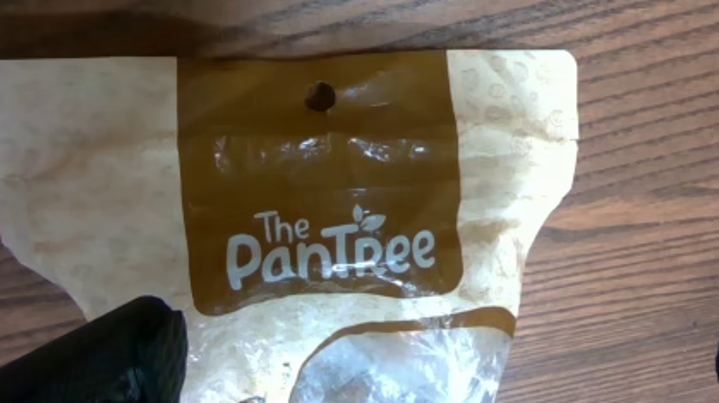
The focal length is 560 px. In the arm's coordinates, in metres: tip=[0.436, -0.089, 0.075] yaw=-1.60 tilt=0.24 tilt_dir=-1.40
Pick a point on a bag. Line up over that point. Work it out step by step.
Bag: at (321, 210)
Where the gripper would land: (390, 183)
Offset right in the picture ≈ -0.018 m
Offset up in the picture ≈ -0.004 m
Picture right, in the arm's axes = (cos(yaw), sin(yaw)) = (cos(-1.60), sin(-1.60)) = (-0.029, -1.000)
Picture up, in the arm's axes = (-sin(yaw), cos(yaw)) = (1.000, -0.029)
Move = offset right × picture right + offset up × picture up = -0.018 × (-0.029, -1.000) + (-0.004) × (1.000, -0.029) = (-0.003, 0.018) m
Target = tip + move = (0.436, -0.089) + (-0.003, 0.018) = (0.433, -0.071) m
Length of the move = √((-0.003)² + 0.018²) = 0.018 m
Lined up already (within 0.02 m)? 0.018 < 0.02, so yes
